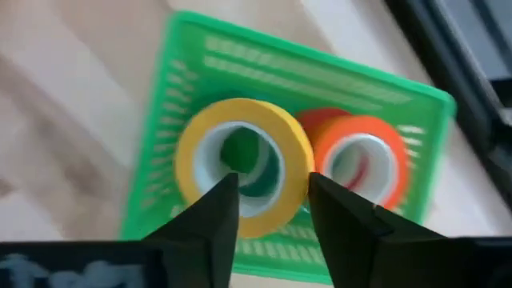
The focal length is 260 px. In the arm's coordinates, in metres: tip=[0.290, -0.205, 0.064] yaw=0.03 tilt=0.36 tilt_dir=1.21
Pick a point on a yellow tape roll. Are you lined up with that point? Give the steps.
Yellow tape roll: at (243, 163)
Spot straight below the gripper: (280, 187)
Error right in the picture ≈ -0.011 m
Error up in the picture ≈ 0.005 m
Picture right, in the arm's axes = (cos(yaw), sin(yaw)) = (cos(0.03), sin(0.03)) = (1.000, 0.030)
Picture up, in the arm's axes = (-sin(yaw), cos(yaw)) = (-0.030, 1.000)
Move = error right * picture right + error up * picture up = -0.011 * (1.000, 0.030) + 0.005 * (-0.030, 1.000) = (-0.011, 0.005) m
Target = tip + move = (0.290, -0.205) + (-0.011, 0.005) = (0.279, -0.200) m
Distance to move = sqrt((-0.011)^2 + 0.005^2) = 0.012 m
Lined up (within 0.02 m)? 0.012 < 0.02, so yes
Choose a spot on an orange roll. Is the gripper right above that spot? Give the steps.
Orange roll: at (364, 160)
Spot straight below the gripper: (280, 187)
Error right in the picture ≈ 0.057 m
Error up in the picture ≈ 0.008 m
Picture right, in the arm's axes = (cos(yaw), sin(yaw)) = (cos(0.03), sin(0.03)) = (1.000, 0.030)
Picture up, in the arm's axes = (-sin(yaw), cos(yaw)) = (-0.030, 1.000)
Move = error right * picture right + error up * picture up = 0.057 * (1.000, 0.030) + 0.008 * (-0.030, 1.000) = (0.057, 0.010) m
Target = tip + move = (0.290, -0.205) + (0.057, 0.010) = (0.347, -0.195) m
Distance to move = sqrt(0.057^2 + 0.010^2) = 0.058 m
Lined up (within 0.02 m)? 0.058 >= 0.02, so no
